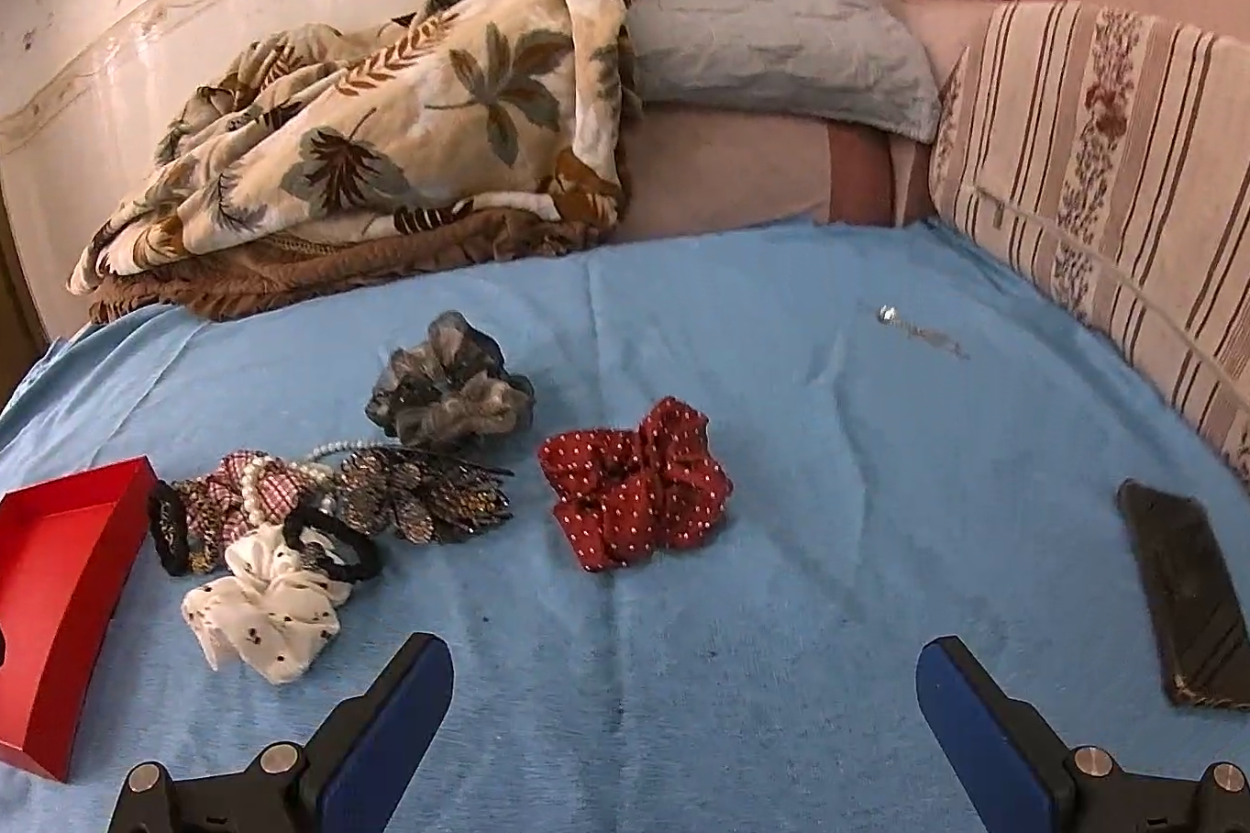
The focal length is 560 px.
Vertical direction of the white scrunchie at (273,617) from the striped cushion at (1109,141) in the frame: down
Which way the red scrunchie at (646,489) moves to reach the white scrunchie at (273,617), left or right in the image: left.
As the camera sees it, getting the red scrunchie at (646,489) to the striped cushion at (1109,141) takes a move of 39.0 cm right, 29.9 cm up and 6.9 cm forward.
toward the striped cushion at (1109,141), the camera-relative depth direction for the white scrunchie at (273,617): farther
